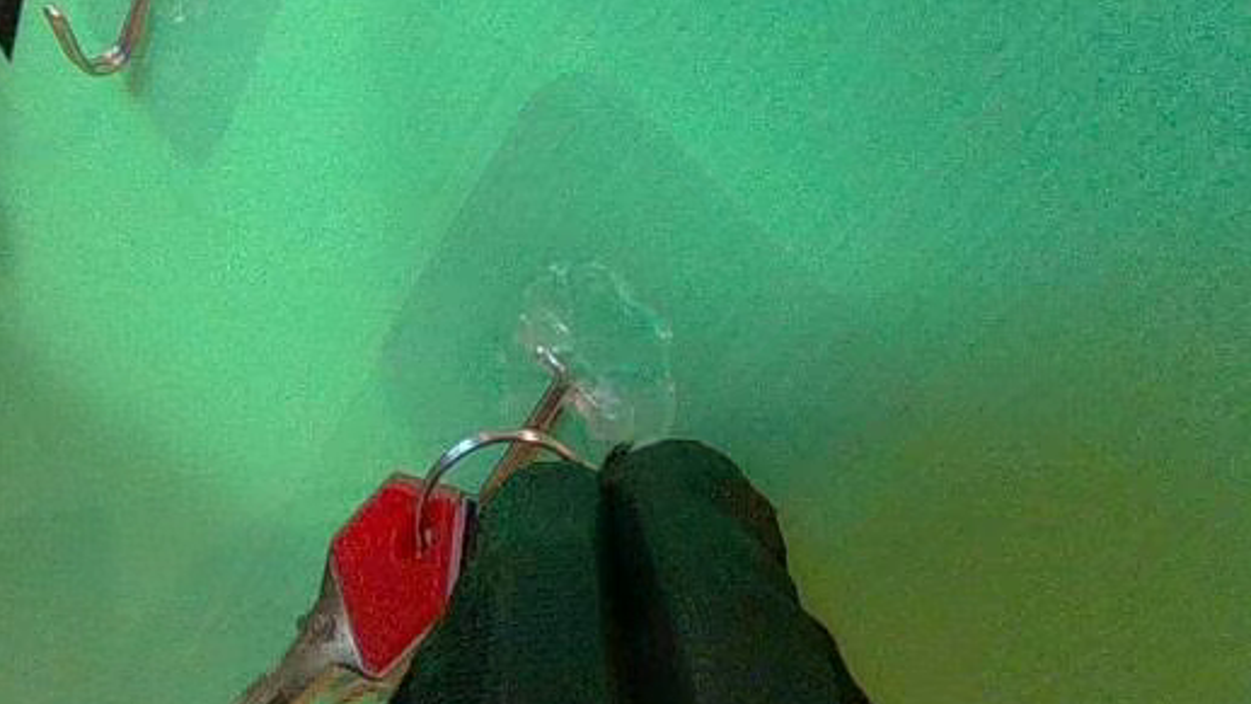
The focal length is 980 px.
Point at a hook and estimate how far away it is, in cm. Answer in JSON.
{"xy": [134, 27], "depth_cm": 15.9}
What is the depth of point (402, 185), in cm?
12.9
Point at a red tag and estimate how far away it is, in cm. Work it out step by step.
Position in the image: (398, 589)
Endpoints: (361, 660), (420, 481)
Size in the image = sqrt((420 - 361)^2 + (660 - 481)^2) = 188 px
Real size: about 1.9 cm
Depth = focal length * real size / size in the image = 980 * 1.9 / 188 = 9.9 cm
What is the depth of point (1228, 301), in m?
0.075
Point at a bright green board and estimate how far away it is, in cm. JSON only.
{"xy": [918, 112], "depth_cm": 8.7}
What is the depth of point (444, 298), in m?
0.126
